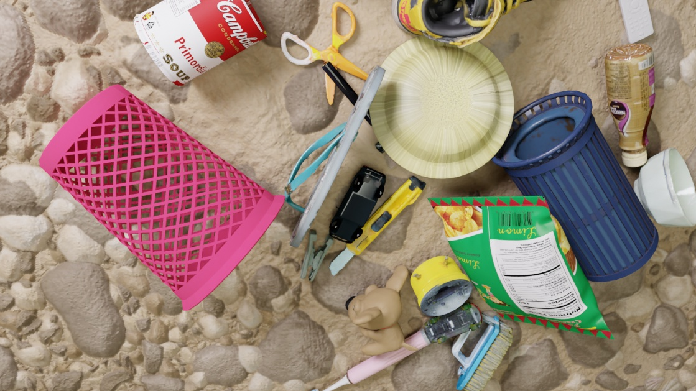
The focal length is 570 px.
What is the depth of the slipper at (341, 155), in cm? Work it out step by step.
Edge pixels: (381, 67), (292, 245)
Physical size across the line of sight ~ 24.7 cm
Size in pixels = sqrt((381 - 292)**2 + (245 - 67)**2) = 199 px
Distance from the camera = focal length * physical size / size in pixels = 570 * 24.7 / 199 = 70.7 cm
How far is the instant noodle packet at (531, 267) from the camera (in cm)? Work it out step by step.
Edge pixels: (429, 198), (610, 337)
Physical size across the line of sight ~ 31.8 cm
Size in pixels = sqrt((610 - 429)**2 + (337 - 198)**2) = 228 px
Distance from the camera = focal length * physical size / size in pixels = 570 * 31.8 / 228 = 79.5 cm
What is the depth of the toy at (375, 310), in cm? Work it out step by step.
Edge pixels: (397, 266), (397, 349)
Physical size across the line of sight ~ 12.3 cm
Size in pixels = 349 - 266 = 83 px
Distance from the camera = focal length * physical size / size in pixels = 570 * 12.3 / 83 = 84.5 cm
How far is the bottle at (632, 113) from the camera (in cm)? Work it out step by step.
Edge pixels: (630, 43), (630, 167)
Physical size across the line of sight ~ 17.0 cm
Size in pixels = 167 - 43 = 124 px
Distance from the camera = focal length * physical size / size in pixels = 570 * 17.0 / 124 = 78.1 cm
